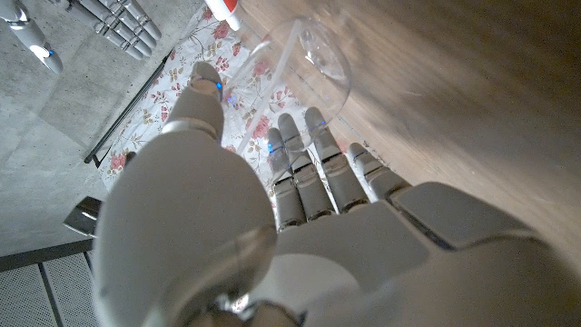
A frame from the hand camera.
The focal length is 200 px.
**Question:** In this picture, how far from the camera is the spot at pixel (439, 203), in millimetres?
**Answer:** 65 millimetres

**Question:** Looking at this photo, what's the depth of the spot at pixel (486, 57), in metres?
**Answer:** 0.063 metres

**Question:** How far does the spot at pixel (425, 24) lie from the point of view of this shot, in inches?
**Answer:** 2.8 inches

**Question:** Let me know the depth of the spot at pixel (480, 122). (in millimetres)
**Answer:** 84 millimetres

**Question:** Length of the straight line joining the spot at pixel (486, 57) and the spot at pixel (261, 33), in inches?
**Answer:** 12.2 inches

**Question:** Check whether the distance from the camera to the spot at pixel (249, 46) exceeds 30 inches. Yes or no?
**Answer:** no

